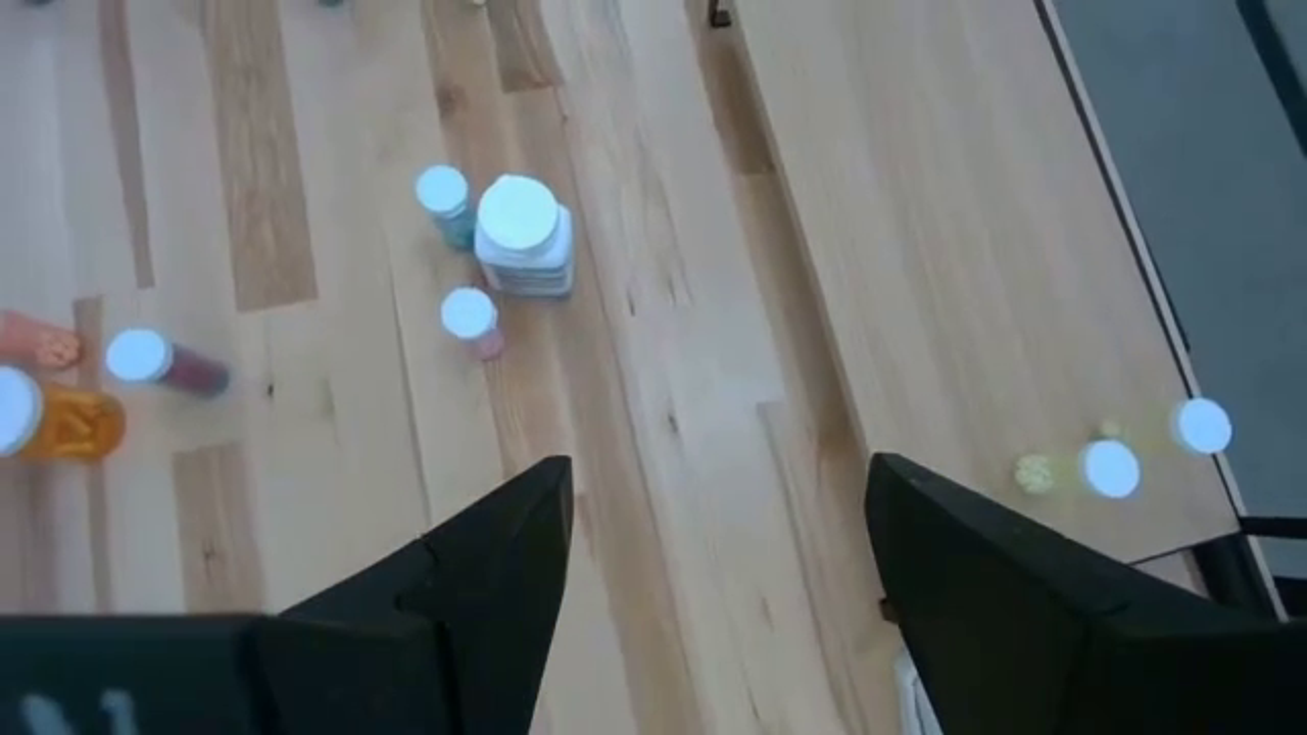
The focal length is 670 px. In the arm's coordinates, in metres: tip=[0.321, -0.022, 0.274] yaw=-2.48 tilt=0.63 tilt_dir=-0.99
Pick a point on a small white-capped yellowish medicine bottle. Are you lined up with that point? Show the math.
Small white-capped yellowish medicine bottle: at (523, 221)
Where the gripper would land if it went straight down: (650, 536)
Gap right in the picture ≈ -0.068 m
Gap up in the picture ≈ 0.147 m
Picture right, in the arm's axes = (cos(yaw), sin(yaw)) = (cos(-2.48), sin(-2.48)) = (-0.789, -0.614)
Picture up, in the arm's axes = (-sin(yaw), cos(yaw)) = (0.614, -0.789)
Move = gap right × picture right + gap up × picture up = -0.068 × (-0.789, -0.614) + 0.147 × (0.614, -0.789) = (0.144, -0.074) m
New position = tip + move = (0.321, -0.022) + (0.144, -0.074) = (0.465, -0.096) m
Length of the move = √(0.144² + (-0.074)²) = 0.162 m
Lined up (within 0.02 m)? 0.162 ≥ 0.02, so no
